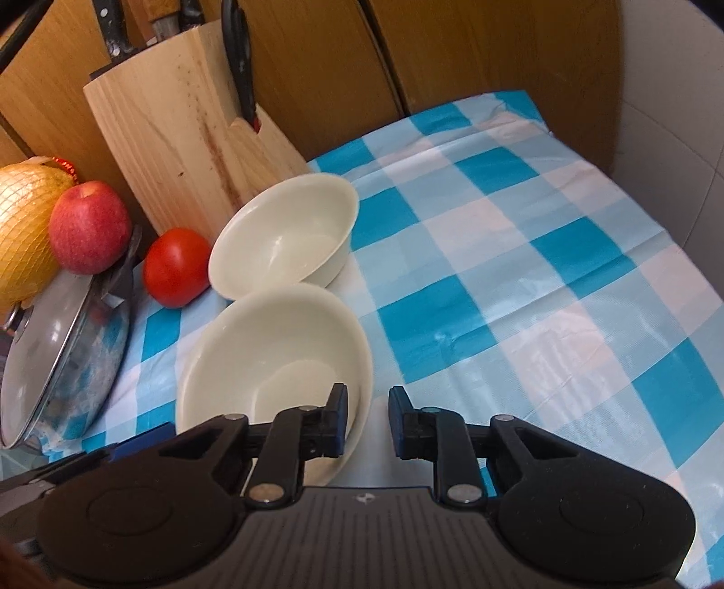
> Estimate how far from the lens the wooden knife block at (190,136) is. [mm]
205 mm
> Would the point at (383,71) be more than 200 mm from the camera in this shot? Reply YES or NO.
YES
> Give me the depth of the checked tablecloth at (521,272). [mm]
192 mm
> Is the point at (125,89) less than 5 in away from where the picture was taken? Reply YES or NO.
NO
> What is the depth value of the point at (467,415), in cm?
15.9 cm
